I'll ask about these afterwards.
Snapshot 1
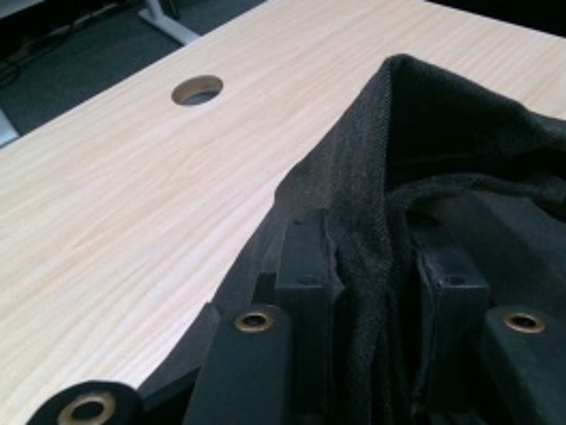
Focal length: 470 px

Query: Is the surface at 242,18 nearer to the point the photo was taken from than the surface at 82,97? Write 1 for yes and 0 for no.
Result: 1
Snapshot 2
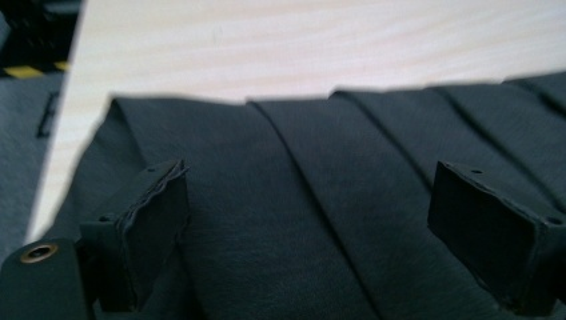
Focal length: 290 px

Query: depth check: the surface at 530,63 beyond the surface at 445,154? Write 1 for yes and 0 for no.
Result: 1
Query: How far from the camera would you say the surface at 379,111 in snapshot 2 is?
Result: Roughly 18.7 cm
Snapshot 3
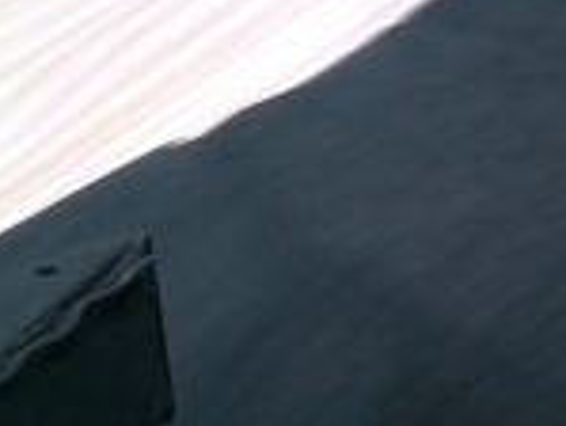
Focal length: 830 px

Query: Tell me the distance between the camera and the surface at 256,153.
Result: Roughly 24.3 cm
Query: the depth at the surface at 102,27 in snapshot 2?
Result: Roughly 24.4 cm
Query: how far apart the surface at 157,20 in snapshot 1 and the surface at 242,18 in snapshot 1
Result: Roughly 169.9 cm
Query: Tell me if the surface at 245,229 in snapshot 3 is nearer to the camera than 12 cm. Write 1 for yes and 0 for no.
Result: 0
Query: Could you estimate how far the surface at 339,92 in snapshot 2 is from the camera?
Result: Roughly 20.0 cm
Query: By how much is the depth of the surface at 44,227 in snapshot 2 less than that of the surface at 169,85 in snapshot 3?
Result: 12.3 cm
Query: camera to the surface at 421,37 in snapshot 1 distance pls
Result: Roughly 44.6 cm
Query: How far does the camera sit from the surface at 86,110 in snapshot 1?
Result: Roughly 46.5 cm
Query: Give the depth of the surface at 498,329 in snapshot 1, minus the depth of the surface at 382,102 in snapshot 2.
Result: -12.6 cm
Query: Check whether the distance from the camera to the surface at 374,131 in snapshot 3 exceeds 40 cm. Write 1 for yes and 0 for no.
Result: 0
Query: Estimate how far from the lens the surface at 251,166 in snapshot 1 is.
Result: Roughly 36.4 cm
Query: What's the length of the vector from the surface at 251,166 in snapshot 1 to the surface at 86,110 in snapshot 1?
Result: Roughly 20.2 cm
